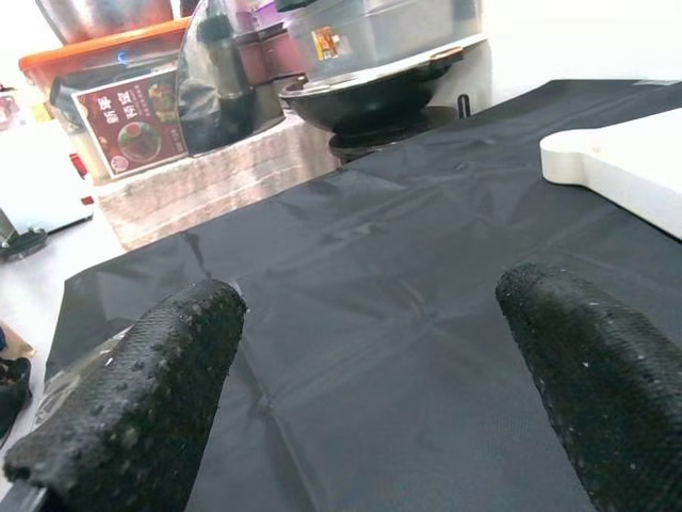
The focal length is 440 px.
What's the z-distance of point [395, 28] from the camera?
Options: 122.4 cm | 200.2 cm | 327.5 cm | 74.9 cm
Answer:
74.9 cm
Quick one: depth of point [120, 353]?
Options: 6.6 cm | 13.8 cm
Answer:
6.6 cm
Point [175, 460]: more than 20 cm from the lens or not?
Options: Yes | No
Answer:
No
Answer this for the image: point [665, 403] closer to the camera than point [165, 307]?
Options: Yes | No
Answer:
Yes
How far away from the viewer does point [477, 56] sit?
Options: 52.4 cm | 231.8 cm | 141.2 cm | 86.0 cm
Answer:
86.0 cm
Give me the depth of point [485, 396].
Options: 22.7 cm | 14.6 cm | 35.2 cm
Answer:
22.7 cm
